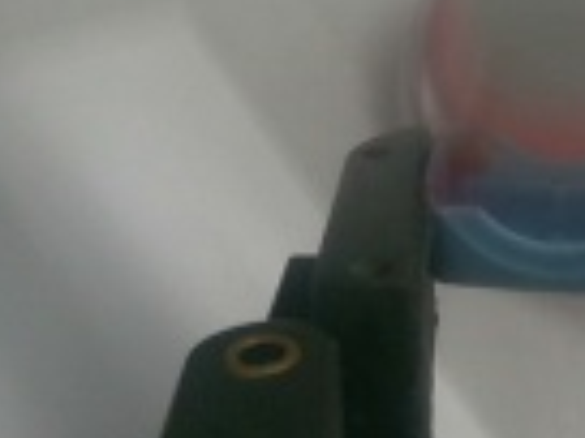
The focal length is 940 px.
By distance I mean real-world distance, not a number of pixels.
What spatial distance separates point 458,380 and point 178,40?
80 millimetres

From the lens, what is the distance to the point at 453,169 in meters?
0.090

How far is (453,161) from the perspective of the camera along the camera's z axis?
0.090m

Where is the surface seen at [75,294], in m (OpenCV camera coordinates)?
(-0.031, 0.011, 0.146)

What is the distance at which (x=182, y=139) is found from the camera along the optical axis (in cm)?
16.5

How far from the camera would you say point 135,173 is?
0.159 metres

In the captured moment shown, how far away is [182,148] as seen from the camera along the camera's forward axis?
164 millimetres

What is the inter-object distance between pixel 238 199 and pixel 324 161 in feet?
0.060

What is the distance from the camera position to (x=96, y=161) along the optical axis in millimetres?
159

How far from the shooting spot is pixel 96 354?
0.465 feet

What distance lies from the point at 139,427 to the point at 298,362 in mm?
73

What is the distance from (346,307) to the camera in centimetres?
7.3

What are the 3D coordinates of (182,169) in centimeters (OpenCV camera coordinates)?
(-1.7, -0.8, 16.2)

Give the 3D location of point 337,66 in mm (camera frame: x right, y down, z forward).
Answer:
(9, -30, 182)

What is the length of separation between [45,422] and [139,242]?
1.21 inches

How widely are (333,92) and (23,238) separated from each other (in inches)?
2.42

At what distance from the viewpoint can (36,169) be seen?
6.13 inches

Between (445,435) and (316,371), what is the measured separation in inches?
3.28
